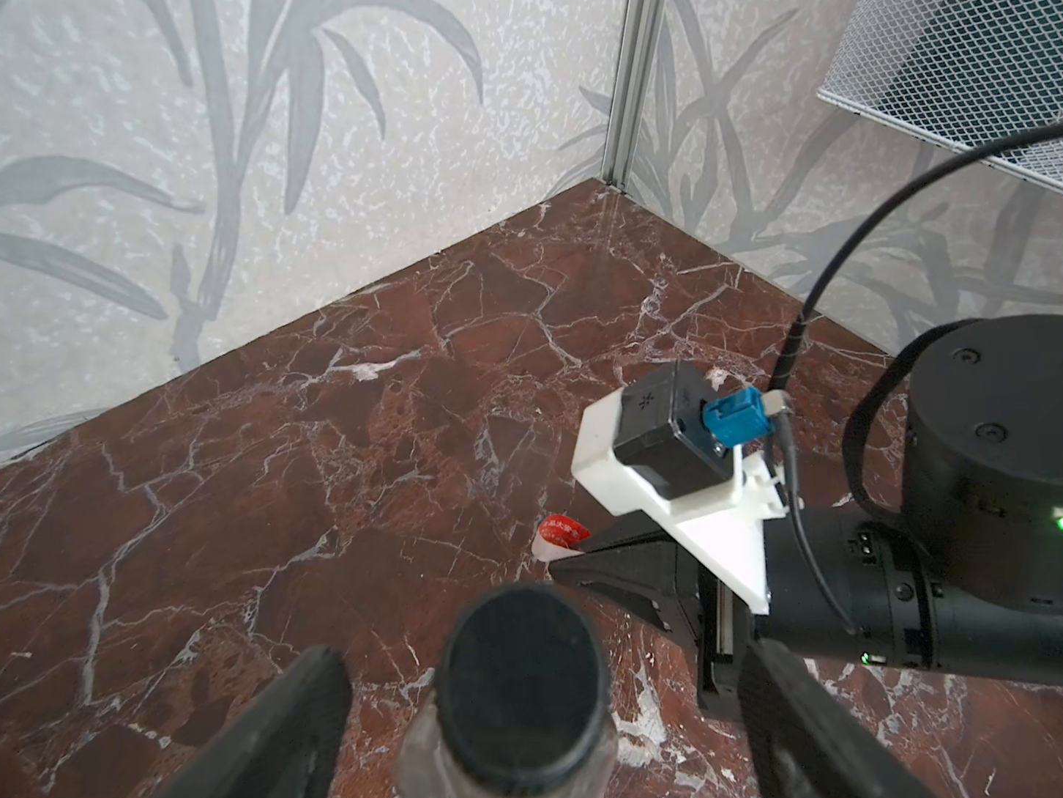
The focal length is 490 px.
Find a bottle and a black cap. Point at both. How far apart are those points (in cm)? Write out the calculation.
Bottle: at (509, 745), depth: about 7.2 cm
Black cap: at (524, 678), depth: about 7.7 cm
Offset in the image plane: about 0.6 cm
Depth offset = 7.7 - 7.2 = 0.5 cm
Total distance = sqrt(offset in the image plane^2 + depth offset^2) = sqrt(0.6^2 + 0.5^2) = 0.8 cm
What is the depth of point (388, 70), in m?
0.459
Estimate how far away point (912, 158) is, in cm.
51.7
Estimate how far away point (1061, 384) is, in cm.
12.7
